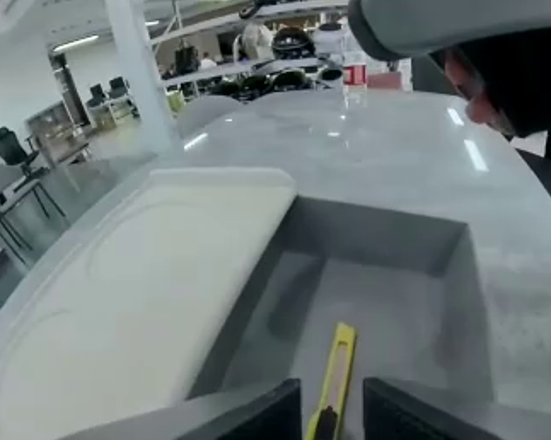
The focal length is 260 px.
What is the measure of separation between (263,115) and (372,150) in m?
0.36

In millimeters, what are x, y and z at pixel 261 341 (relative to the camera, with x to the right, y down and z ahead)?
(-12, 84, 168)

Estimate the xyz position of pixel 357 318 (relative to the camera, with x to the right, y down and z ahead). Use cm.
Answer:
(5.6, 6.8, 16.4)

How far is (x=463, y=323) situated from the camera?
0.11 metres

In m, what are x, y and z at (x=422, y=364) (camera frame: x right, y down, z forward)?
(0.089, 0.089, 0.126)

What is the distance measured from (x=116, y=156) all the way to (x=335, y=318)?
4.07 metres

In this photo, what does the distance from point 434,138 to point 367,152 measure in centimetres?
13.6

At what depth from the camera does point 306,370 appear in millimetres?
144

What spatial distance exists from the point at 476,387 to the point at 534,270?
152 millimetres

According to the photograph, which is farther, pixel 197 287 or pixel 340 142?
pixel 340 142

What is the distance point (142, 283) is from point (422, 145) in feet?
1.36

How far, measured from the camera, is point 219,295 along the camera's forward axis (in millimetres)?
122

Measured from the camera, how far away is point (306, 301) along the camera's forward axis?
0.19 metres

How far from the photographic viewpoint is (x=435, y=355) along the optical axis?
0.13 meters

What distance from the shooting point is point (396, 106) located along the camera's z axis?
567 millimetres

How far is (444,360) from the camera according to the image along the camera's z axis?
12.3cm

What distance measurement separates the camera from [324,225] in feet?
0.64

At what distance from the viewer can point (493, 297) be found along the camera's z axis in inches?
5.69

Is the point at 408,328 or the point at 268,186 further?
the point at 268,186

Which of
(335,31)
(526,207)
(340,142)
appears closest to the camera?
(526,207)

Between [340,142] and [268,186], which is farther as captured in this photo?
[340,142]

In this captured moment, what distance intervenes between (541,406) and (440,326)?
0.284 feet

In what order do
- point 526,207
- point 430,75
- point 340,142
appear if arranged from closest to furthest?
1. point 526,207
2. point 340,142
3. point 430,75
